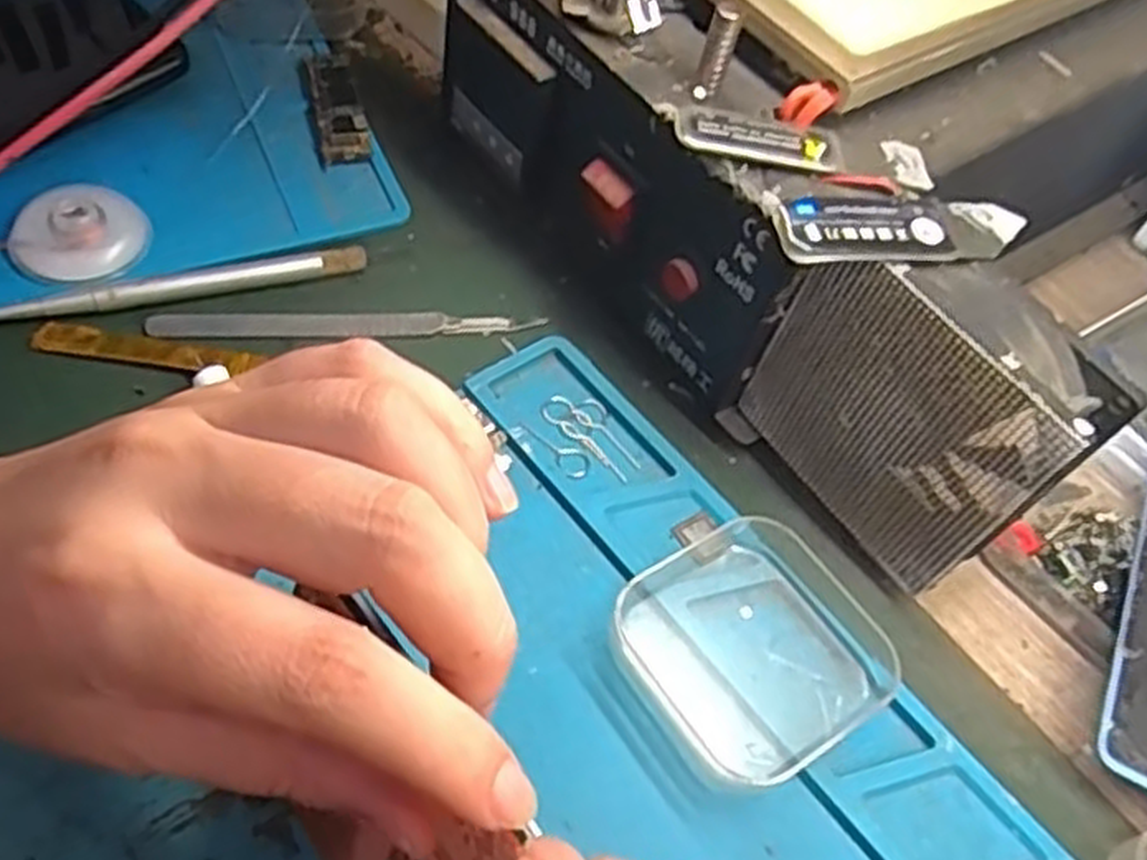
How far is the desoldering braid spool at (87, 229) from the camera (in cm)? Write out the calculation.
Endpoints: (6, 234), (151, 234)
Physical size ~ 4.9 cm
Apparent size = 151 - 6 = 145 px
Focal length ~ 980 px
Depth = focal length * physical size / apparent size = 980 * 4.9 / 145 = 33.1 cm
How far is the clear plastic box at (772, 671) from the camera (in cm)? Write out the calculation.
Endpoints: (674, 551), (826, 754)
Physical size ~ 7.0 cm
Apparent size = sqrt((826 - 674)**2 + (754 - 551)**2) = 254 px
Depth = focal length * physical size / apparent size = 980 * 7.0 / 254 = 27.0 cm
